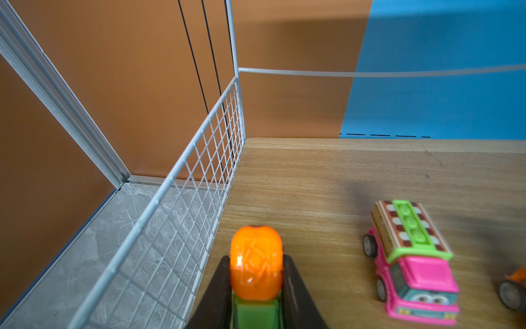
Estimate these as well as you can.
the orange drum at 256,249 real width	2.3 cm
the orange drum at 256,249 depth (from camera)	8.1 cm
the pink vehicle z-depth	8.3 cm
